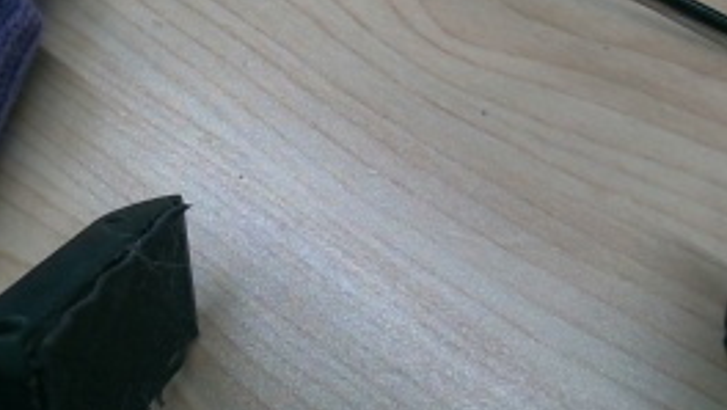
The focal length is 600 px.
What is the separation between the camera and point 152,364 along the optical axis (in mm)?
78

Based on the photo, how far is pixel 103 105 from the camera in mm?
123

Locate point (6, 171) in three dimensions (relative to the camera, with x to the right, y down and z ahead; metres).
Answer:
(-0.067, -0.006, 0.118)

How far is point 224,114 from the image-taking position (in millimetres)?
120

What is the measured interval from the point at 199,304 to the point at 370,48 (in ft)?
0.200

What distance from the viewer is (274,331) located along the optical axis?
0.101m

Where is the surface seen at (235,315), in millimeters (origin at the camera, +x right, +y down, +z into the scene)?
(-21, 18, 102)

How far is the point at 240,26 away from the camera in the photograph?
0.130 meters

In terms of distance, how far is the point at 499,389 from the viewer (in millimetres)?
94

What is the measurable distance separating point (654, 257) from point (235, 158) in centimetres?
7.8

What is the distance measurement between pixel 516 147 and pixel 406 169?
0.021 meters

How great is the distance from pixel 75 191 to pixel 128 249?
0.166 feet

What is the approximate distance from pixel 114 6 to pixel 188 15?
0.057ft

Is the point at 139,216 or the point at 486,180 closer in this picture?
the point at 139,216

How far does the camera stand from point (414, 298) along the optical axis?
101 mm

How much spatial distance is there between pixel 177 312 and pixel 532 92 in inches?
3.03

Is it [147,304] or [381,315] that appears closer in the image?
[147,304]

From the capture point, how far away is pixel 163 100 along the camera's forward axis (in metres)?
0.123

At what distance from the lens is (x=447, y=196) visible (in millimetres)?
108

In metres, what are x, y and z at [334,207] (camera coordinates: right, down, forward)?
(-0.005, 0.000, 0.109)

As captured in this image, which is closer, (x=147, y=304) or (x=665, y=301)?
(x=147, y=304)
